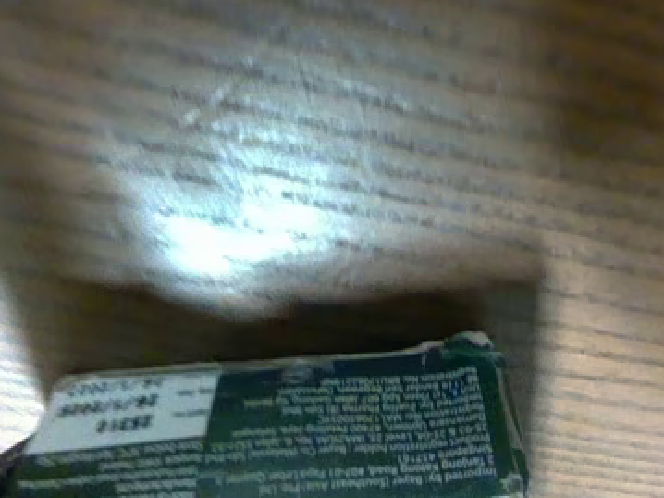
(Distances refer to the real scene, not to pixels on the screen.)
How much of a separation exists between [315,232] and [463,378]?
2.7 centimetres

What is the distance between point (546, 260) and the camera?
0.07m

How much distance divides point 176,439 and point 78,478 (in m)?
0.01

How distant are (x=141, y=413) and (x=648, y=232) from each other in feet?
0.22

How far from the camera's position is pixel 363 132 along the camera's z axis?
0.06m

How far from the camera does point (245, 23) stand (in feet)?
0.18

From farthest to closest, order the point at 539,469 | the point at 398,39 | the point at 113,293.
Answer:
the point at 539,469, the point at 113,293, the point at 398,39

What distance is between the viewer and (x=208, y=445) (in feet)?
0.25

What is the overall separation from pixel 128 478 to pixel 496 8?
66 millimetres

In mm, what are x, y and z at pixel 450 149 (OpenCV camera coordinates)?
(13, -11, 62)

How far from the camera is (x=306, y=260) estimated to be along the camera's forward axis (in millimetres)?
73

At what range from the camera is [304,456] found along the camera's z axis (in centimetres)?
7.2

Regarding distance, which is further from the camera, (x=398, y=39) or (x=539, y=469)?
(x=539, y=469)

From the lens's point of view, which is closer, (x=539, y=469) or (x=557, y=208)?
(x=557, y=208)

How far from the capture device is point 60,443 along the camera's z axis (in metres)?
0.08

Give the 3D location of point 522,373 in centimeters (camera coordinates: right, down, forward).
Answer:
(2.8, 1.8, 8.7)

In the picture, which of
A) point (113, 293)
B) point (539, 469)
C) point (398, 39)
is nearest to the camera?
point (398, 39)

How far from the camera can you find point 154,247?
0.07m

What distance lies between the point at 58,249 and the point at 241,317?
24 millimetres

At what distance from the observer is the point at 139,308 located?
8.0 cm

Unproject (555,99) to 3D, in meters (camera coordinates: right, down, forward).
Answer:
(0.023, -0.015, 0.058)

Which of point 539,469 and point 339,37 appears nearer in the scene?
point 339,37

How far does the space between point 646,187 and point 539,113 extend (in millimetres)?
17
